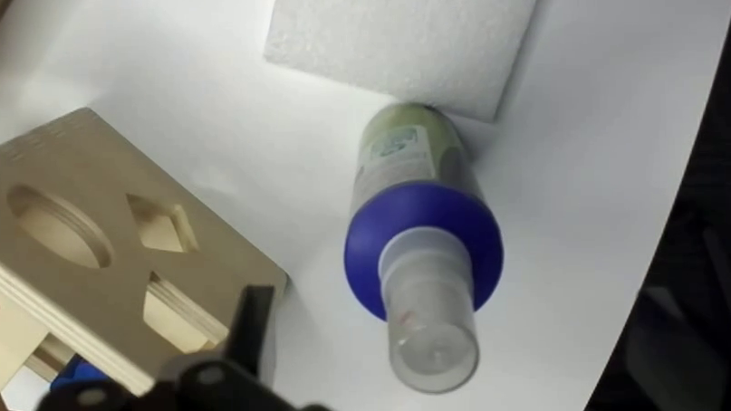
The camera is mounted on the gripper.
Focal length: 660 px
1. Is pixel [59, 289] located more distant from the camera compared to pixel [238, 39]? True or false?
False
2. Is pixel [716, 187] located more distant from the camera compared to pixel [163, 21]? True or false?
True
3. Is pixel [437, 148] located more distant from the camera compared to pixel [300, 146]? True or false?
False
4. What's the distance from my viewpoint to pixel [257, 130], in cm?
Approximately 34cm
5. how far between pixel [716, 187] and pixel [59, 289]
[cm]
Approximately 114cm
